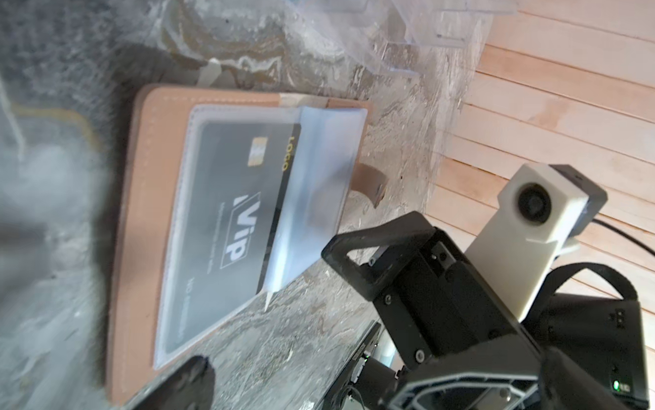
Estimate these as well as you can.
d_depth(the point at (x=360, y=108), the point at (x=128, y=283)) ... 9.2 cm.
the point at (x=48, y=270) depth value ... 9.8 cm.
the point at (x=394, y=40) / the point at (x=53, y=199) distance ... 20.3 cm.
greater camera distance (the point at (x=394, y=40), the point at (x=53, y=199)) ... The point at (x=394, y=40).
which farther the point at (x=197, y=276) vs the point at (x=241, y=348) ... The point at (x=241, y=348).
